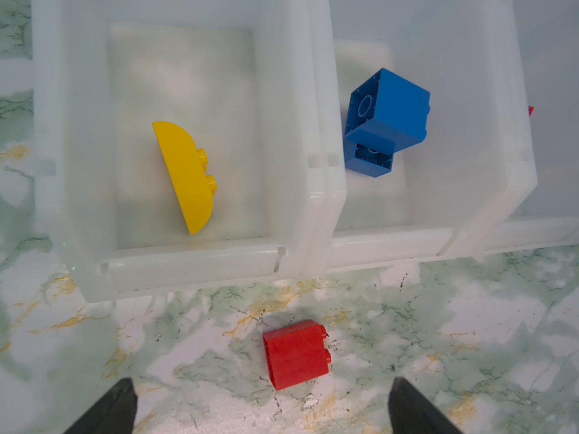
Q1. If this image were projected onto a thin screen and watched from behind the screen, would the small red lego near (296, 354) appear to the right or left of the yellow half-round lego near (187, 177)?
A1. Left.

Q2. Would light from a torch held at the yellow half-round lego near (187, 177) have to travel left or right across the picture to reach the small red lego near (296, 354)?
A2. Right.

